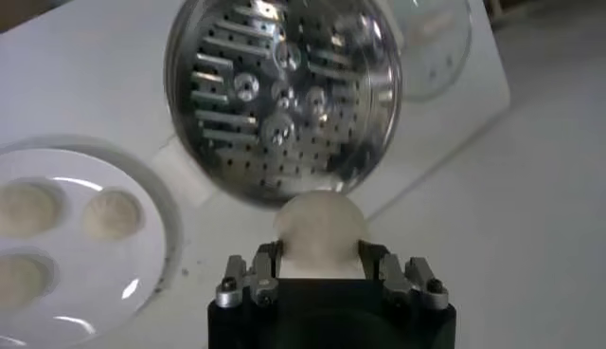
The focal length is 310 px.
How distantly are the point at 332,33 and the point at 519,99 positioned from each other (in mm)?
757

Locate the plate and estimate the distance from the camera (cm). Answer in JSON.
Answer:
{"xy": [142, 285], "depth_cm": 54.8}

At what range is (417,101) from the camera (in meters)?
0.67

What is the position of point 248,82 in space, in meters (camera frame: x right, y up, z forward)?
(-0.080, 0.128, 0.425)

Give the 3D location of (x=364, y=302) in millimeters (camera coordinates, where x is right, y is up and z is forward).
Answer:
(28, -60, 148)

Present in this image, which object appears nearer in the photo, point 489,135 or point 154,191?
point 154,191

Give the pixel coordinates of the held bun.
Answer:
(319, 225)

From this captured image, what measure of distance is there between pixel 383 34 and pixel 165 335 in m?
0.63

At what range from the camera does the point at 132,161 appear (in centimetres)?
51.3

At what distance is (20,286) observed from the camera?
0.48m

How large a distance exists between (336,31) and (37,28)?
43.0 centimetres

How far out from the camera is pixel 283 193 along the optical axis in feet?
1.48

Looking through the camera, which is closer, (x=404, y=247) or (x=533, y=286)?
(x=533, y=286)

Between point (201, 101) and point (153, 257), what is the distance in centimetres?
30.6

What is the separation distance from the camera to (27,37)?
44.3 cm

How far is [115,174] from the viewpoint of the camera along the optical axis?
0.49 meters

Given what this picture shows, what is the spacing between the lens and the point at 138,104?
502 mm

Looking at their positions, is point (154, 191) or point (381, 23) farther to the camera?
point (154, 191)

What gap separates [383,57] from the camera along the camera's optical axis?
407mm
